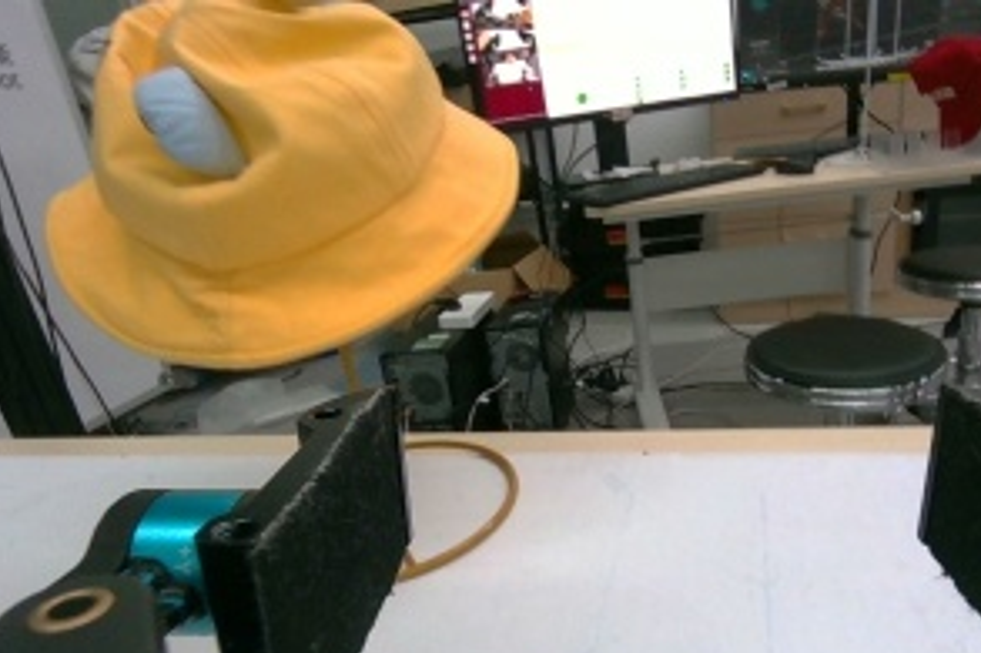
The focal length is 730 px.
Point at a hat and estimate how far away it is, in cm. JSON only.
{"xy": [282, 185], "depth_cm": 27.1}
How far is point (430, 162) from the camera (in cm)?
32.0
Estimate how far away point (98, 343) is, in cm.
217.5
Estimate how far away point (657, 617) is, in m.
0.314
